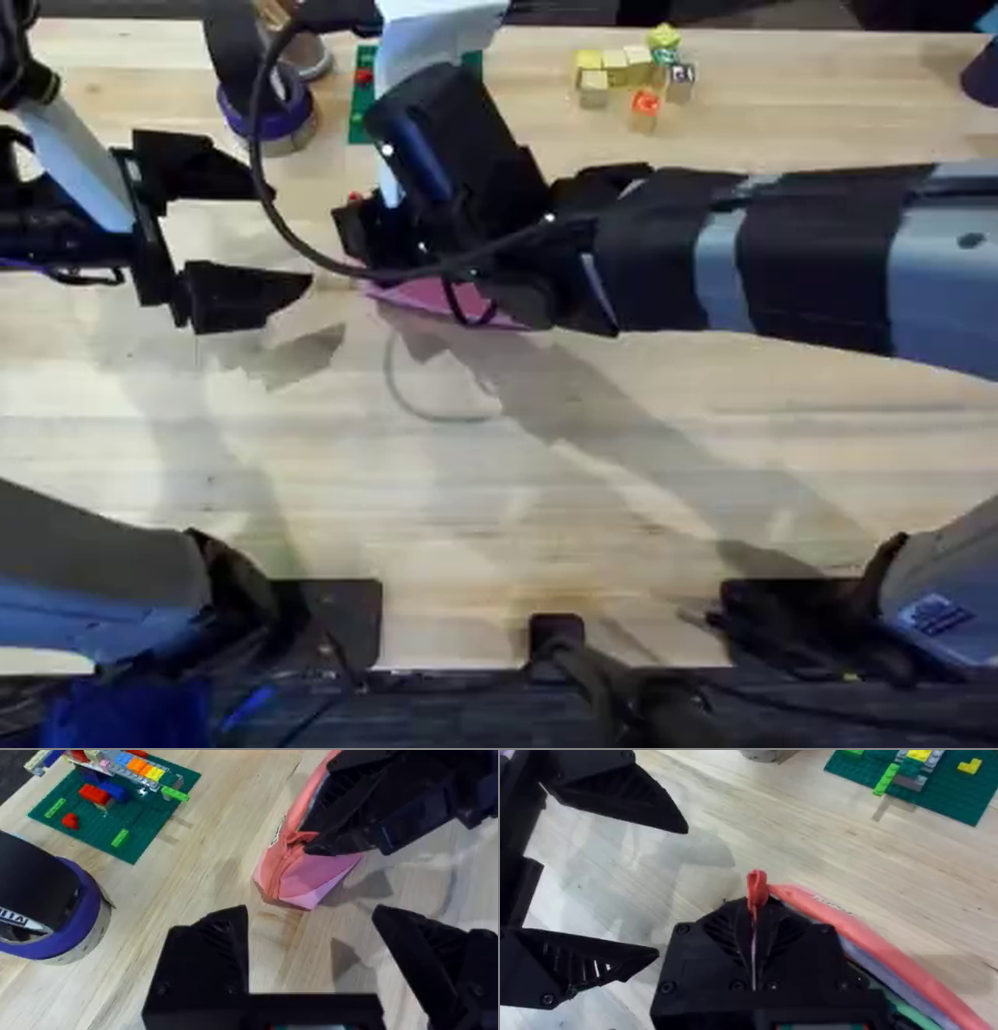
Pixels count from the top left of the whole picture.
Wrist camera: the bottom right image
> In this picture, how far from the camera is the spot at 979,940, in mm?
241
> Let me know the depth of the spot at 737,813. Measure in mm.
339
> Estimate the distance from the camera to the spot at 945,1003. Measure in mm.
213
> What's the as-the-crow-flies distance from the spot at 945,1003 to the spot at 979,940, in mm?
69
